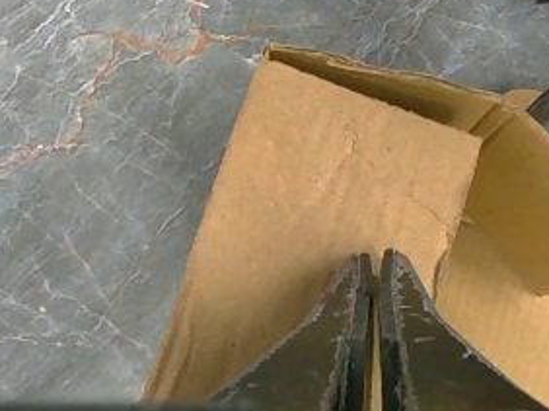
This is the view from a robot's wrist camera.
the surface at (474, 184) camera range	20.1 cm
distance from camera to the surface at (240, 332)	14.8 cm
camera depth of the surface at (427, 150)	15.5 cm
the surface at (546, 141) compared to the surface at (28, 117), nearer	the surface at (546, 141)
the surface at (111, 248) vs the surface at (439, 269) nearer camera	the surface at (439, 269)
